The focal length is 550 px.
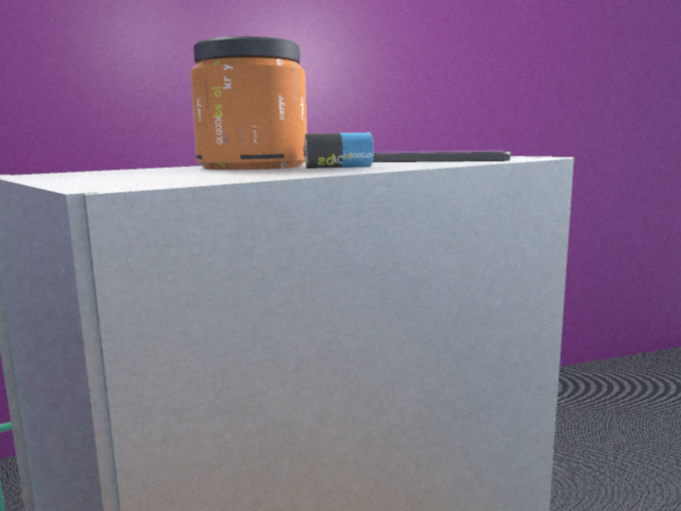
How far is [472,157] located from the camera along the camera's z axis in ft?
1.590

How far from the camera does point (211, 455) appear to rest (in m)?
0.307

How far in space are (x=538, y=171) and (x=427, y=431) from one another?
242 millimetres

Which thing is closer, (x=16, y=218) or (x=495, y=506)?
(x=16, y=218)

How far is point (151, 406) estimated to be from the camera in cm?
27.9

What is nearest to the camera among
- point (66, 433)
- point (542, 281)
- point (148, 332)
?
point (148, 332)

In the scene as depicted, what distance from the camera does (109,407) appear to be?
265mm

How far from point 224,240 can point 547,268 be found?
0.345 meters

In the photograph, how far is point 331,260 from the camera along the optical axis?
0.343 meters

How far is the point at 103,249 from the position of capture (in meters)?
0.252

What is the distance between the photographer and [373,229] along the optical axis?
0.363m

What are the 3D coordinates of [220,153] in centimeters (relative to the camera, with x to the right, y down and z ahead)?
(-9.0, -7.6, 41.2)

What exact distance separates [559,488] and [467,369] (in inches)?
98.74

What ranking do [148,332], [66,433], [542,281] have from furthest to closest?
[542,281], [66,433], [148,332]

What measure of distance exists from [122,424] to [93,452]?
2.1cm

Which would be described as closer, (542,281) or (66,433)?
(66,433)

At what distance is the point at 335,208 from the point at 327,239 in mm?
20

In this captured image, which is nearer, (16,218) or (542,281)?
(16,218)

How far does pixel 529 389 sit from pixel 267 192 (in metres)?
0.358

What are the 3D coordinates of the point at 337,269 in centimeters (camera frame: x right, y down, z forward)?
(-0.2, 0.9, 34.8)

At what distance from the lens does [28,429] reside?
0.411m

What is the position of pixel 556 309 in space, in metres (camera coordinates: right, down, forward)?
(0.213, 0.053, 0.545)

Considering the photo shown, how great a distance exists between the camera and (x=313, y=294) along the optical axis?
0.337 metres
